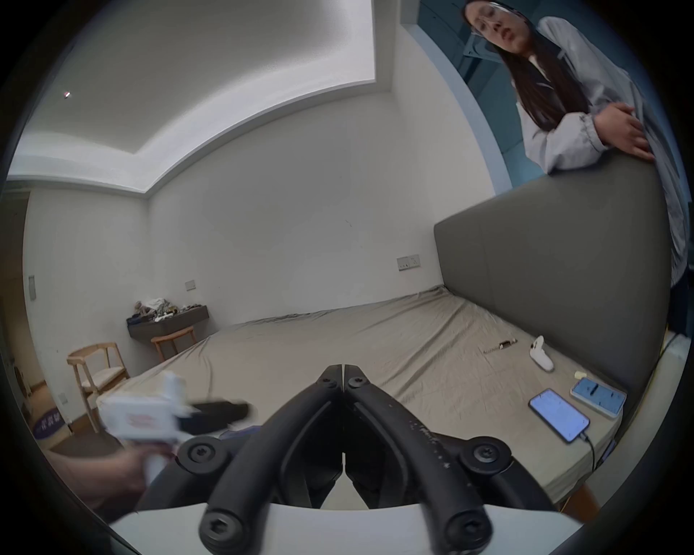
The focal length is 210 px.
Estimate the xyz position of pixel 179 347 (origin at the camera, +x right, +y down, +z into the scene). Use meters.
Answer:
(-1.638, 0.676, 1.496)

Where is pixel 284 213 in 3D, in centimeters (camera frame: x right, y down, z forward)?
(-52.4, -53.9, 160.7)

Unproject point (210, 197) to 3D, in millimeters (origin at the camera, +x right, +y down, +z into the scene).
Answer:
(-1372, -811, 1671)

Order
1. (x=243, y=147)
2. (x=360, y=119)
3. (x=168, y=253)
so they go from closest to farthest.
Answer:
(x=360, y=119), (x=243, y=147), (x=168, y=253)

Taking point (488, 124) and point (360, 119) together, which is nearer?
point (488, 124)

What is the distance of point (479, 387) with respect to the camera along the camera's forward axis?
40.9 cm

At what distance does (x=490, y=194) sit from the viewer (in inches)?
27.25

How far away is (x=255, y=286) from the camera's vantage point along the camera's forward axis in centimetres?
171.1

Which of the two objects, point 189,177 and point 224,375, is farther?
point 189,177

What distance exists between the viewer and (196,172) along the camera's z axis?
166.5 centimetres

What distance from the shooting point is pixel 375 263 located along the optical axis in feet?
5.167

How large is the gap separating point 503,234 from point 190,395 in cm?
135.5

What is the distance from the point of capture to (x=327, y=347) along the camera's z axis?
917mm

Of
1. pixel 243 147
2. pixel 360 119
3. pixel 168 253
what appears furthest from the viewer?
pixel 168 253

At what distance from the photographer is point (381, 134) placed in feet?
4.723

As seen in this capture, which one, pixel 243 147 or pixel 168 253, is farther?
pixel 168 253

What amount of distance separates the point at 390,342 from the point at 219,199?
195.2cm

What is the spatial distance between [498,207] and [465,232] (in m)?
0.337

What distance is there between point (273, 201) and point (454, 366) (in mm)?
1703

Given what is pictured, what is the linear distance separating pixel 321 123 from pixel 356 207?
2.889 ft

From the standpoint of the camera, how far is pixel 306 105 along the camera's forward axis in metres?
1.425

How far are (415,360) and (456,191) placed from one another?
95.0 cm

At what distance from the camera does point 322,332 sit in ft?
3.746
